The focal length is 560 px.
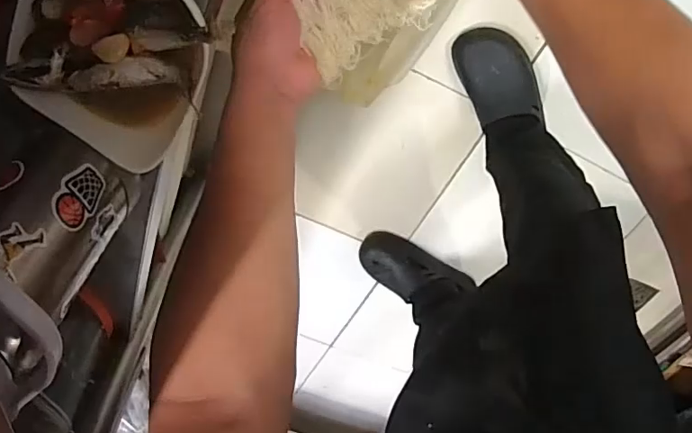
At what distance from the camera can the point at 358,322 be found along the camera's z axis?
1.331 metres

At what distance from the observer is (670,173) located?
245 millimetres

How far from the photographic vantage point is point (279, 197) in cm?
38.7

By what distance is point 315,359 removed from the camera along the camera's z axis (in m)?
1.531

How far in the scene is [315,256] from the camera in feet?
4.126

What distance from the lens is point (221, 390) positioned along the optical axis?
0.305 m

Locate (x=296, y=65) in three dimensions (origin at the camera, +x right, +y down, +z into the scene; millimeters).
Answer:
(-41, -120, 430)

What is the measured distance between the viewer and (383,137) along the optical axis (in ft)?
3.244

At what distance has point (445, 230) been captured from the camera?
3.648ft

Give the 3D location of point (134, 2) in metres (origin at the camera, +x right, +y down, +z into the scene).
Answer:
(-0.131, -0.126, 0.300)

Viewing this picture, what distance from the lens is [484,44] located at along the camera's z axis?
79.4 centimetres
